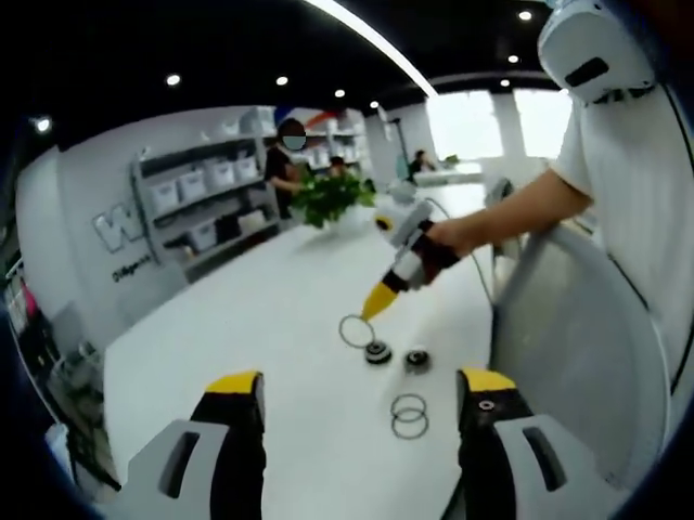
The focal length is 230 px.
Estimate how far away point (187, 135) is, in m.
1.93
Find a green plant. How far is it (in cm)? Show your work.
Position in the image: (323, 199)
Edge pixels: (293, 202), (373, 199)
Span in the image = √((373 − 293)² + (202 − 199)²) = 80 px
True span ≈ 34.1 cm
Depth = focal length × true span / span in the image = 230 × 34.1 / 80 = 98.0 cm
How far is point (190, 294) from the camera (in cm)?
81.6
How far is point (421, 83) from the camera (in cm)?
317.2
